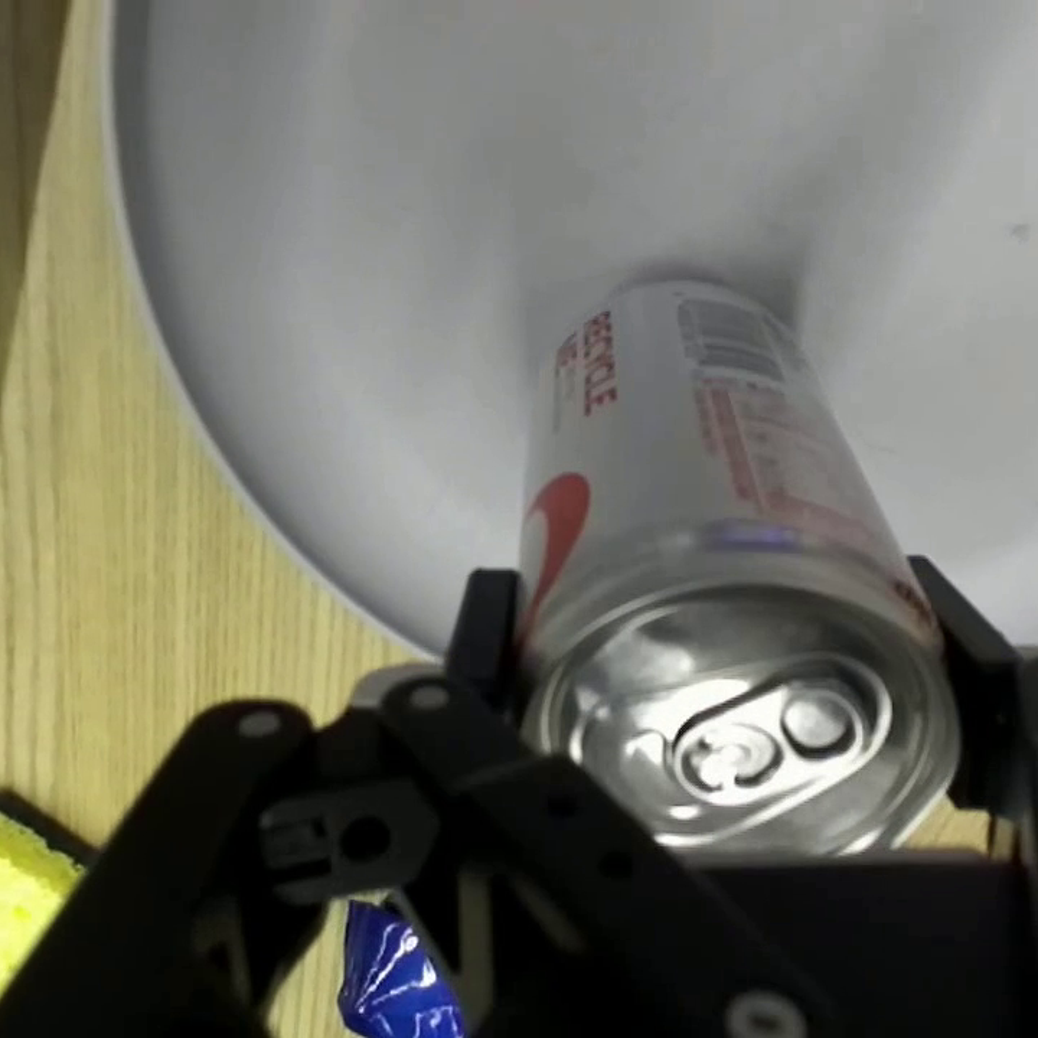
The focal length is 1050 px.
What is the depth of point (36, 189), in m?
0.215
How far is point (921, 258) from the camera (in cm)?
21.2
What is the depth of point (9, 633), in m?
0.275
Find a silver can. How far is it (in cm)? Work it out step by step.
Pixel: (727, 624)
Edge pixels: (524, 573), (908, 567)
Size in the image = √((908 − 524)² + (573 − 567)²) = 384 px
Physical size ≈ 5.2 cm
Depth = focal length × physical size ÷ size in the image = 1050 × 5.2 ÷ 384 = 14.2 cm
